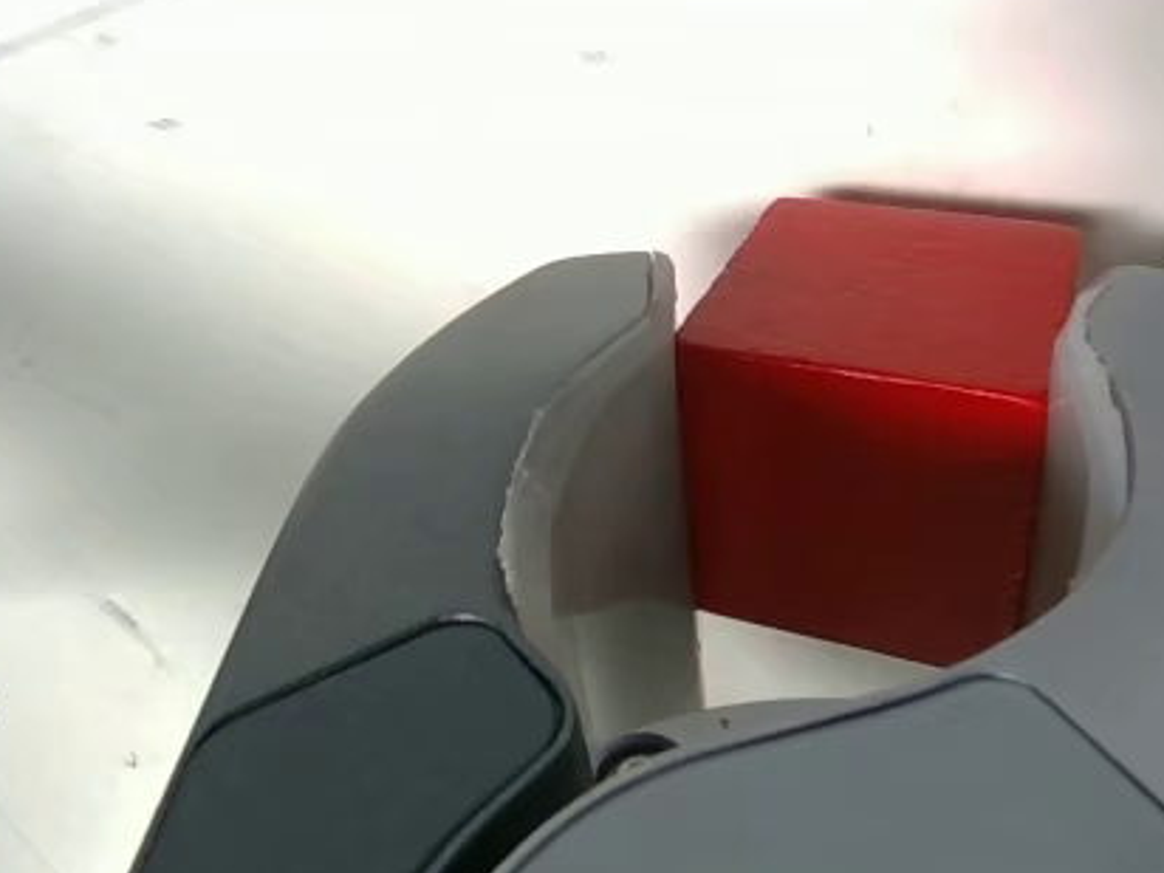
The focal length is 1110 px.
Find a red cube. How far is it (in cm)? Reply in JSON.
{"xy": [865, 354], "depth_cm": 11.3}
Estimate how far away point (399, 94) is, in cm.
17.7
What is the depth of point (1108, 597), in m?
0.07
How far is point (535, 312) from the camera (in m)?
0.11
